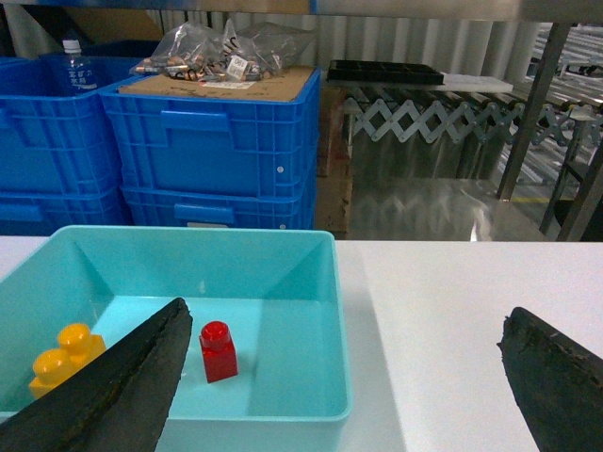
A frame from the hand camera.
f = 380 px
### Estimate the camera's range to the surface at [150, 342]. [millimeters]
Around 82 millimeters.

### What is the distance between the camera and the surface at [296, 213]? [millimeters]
Estimated at 667 millimeters.

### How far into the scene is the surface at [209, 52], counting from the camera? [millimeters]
It's roughly 760 millimeters from the lens.

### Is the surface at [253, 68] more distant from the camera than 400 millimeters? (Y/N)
Y

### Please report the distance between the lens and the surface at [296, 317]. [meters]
That's 0.462 meters.

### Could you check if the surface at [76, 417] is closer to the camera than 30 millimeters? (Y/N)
N

